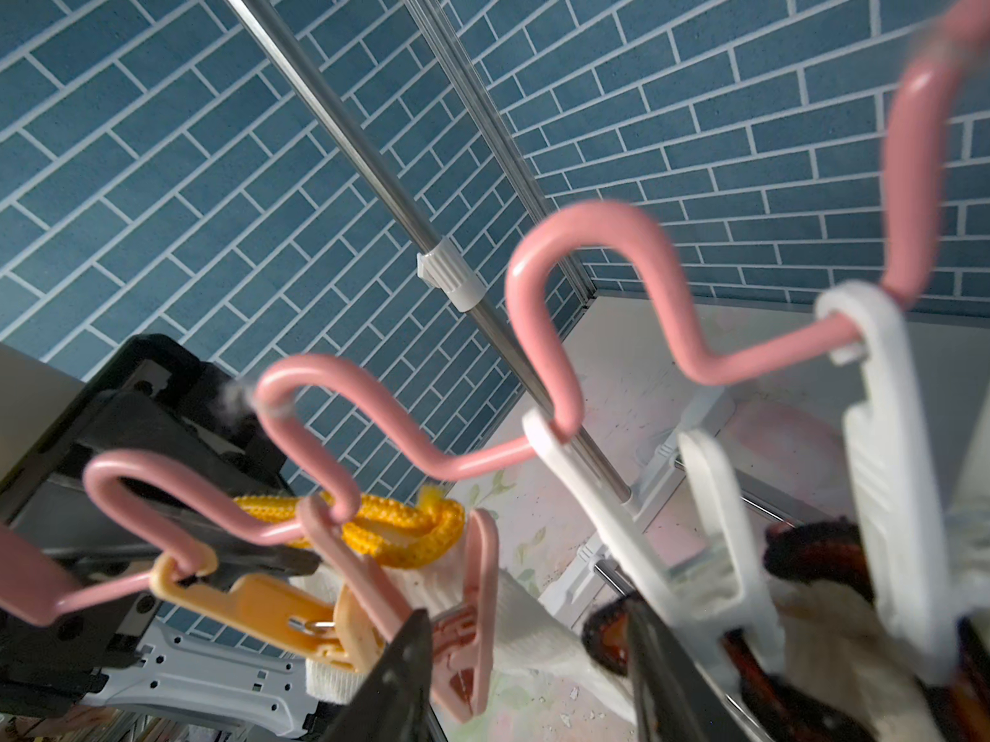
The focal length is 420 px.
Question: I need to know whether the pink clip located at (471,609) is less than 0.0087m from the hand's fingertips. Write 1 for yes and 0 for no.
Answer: 0

